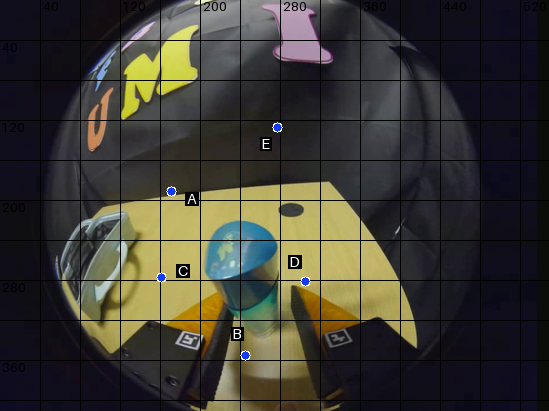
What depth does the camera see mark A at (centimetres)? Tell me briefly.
The estimated depth of mark A from the camera is 61.6 centimetres.
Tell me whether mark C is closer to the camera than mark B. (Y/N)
N
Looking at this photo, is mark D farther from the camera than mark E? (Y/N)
N
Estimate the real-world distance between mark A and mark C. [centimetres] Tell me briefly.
As the crow flies, mark A to mark C is 45.1 centimetres.
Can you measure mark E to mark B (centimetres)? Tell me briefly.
Mark B lies at a distance from mark E of about 56.8 centimetres.
